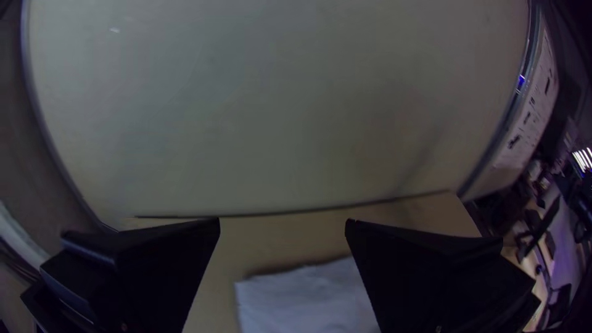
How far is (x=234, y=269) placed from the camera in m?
0.44

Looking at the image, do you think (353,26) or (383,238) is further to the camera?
(353,26)

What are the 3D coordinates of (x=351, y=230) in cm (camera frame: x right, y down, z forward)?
(3.3, 3.0, 9.7)

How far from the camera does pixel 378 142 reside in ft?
1.60

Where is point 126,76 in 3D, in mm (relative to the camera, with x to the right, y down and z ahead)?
(-277, -166, 276)

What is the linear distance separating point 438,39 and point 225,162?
574mm

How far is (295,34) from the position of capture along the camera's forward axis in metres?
0.30

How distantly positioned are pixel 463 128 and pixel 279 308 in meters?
0.76

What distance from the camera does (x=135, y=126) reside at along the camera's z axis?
0.34 meters

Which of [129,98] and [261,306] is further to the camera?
[261,306]

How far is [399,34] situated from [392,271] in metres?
0.44

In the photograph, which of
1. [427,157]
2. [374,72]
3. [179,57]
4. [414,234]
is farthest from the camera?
[427,157]

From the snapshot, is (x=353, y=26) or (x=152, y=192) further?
(x=152, y=192)

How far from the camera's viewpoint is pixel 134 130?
1.141ft

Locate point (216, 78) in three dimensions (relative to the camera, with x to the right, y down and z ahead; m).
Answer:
(-0.113, -0.155, 0.329)

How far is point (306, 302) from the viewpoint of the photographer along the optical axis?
39.7 centimetres

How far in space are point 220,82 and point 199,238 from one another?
0.32 metres

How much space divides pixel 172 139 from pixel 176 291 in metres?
0.39

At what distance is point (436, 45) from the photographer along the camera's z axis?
0.33 meters

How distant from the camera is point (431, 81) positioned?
15.46 inches

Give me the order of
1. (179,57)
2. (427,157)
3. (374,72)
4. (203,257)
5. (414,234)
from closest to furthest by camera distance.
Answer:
(414,234) < (203,257) < (179,57) < (374,72) < (427,157)

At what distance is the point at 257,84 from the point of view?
1.157 ft

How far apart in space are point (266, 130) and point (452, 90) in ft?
1.69
